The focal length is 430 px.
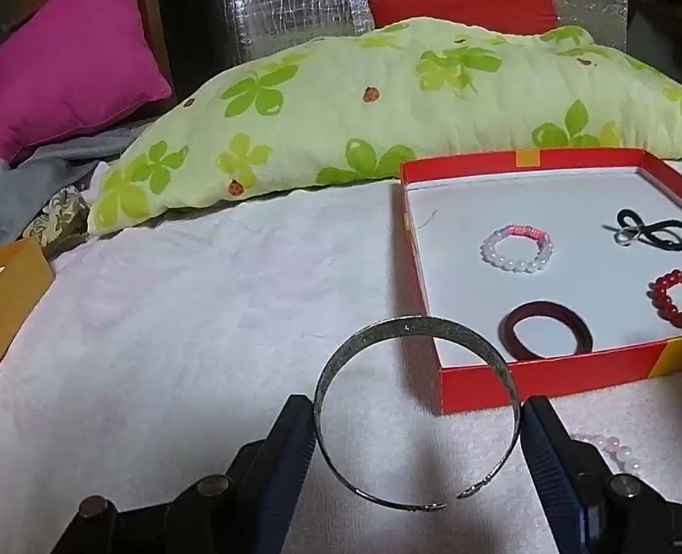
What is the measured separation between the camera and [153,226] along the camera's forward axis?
46.9cm

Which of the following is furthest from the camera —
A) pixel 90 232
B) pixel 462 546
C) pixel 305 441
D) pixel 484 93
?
pixel 90 232

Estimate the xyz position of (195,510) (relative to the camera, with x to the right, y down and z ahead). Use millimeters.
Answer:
(-31, 45, 72)

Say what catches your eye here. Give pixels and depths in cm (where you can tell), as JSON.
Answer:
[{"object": "silver cuff bangle", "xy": [415, 328]}, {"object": "red tray", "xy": [553, 384]}, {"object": "green leaf-print pillow", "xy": [415, 111], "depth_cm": 41.3}, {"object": "black cord", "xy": [653, 230]}, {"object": "pink-white bead bracelet", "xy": [517, 250]}, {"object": "dark red band", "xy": [546, 333]}]

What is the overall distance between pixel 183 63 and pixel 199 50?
7.5 cm

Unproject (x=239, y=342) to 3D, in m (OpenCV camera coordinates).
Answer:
(-0.066, 0.041, 0.268)

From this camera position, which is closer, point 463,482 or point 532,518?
point 532,518

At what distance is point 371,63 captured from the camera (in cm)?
44.7

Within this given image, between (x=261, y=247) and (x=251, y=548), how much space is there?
309 mm

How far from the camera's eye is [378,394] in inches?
8.45

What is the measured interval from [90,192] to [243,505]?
604mm

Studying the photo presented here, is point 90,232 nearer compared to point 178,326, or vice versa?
point 178,326

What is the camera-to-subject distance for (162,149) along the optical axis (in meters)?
0.480

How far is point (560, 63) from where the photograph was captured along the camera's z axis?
1.317 feet

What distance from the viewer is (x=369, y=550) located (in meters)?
0.148

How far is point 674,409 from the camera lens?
0.515ft

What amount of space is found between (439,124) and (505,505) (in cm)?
36.7

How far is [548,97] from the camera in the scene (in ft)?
1.292
